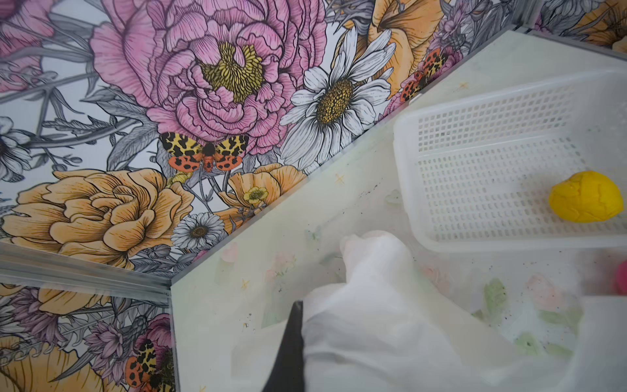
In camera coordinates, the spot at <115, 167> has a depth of 37.9 centimeters.
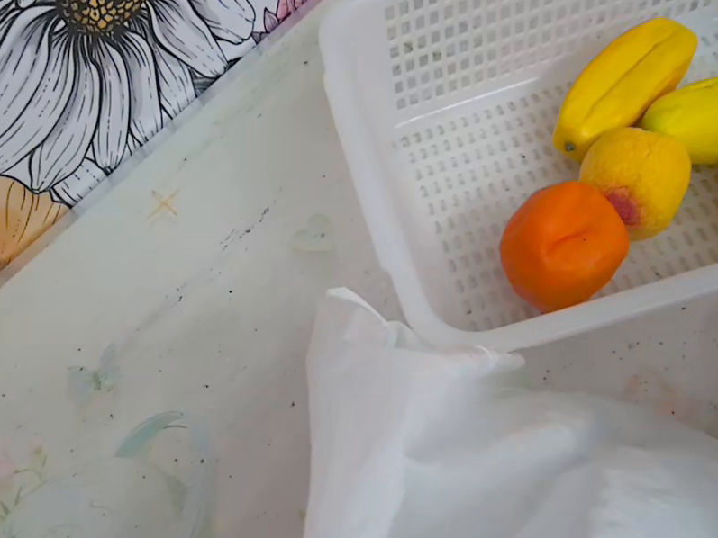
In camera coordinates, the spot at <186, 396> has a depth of 43.2 centimeters.
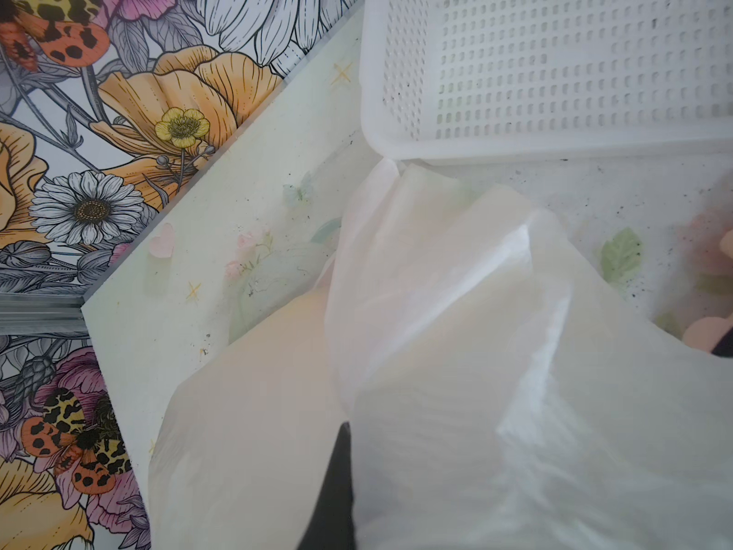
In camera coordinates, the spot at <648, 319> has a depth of 26.3 centimeters.
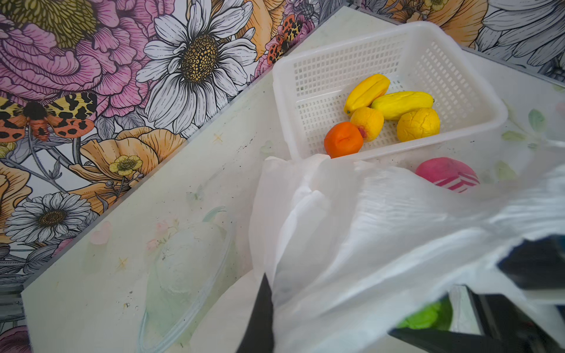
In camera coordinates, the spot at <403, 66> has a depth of 47.4 centimeters.
